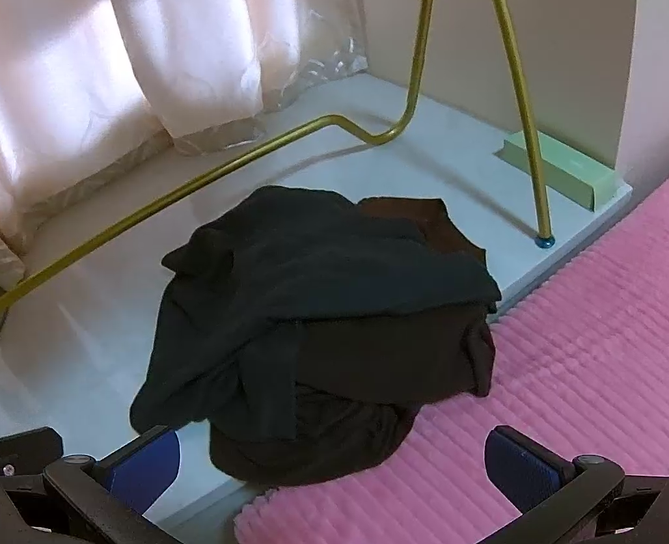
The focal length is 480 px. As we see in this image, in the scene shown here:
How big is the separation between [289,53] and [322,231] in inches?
22.40

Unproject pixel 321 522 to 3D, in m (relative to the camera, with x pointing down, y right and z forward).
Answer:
(0.283, -0.014, 0.496)

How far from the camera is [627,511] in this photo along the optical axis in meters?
0.071

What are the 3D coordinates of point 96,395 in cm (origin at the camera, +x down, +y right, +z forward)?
(18.1, -35.7, 64.7)

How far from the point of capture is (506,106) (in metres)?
0.858

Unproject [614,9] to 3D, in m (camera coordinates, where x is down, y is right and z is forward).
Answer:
(-0.400, 0.419, 0.555)

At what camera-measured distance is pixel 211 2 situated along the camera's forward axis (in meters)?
0.842

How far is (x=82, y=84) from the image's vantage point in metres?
0.838

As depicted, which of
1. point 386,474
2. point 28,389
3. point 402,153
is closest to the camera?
point 386,474

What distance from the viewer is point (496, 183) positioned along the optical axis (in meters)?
0.792

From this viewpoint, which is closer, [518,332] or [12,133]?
[518,332]

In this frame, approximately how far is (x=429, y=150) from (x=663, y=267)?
0.479m

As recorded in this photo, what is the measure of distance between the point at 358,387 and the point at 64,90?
0.813m

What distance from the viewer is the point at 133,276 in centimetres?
80.9

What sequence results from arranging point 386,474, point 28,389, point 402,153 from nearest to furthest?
point 386,474 → point 28,389 → point 402,153

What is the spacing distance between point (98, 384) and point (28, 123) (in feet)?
1.816

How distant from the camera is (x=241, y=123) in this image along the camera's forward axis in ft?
3.290

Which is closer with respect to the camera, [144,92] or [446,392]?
[446,392]

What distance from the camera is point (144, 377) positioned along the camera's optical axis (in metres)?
0.656

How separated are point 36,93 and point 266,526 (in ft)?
2.868

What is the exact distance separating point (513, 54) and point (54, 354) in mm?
850

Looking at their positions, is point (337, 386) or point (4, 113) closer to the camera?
point (337, 386)

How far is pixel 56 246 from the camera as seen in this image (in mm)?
907
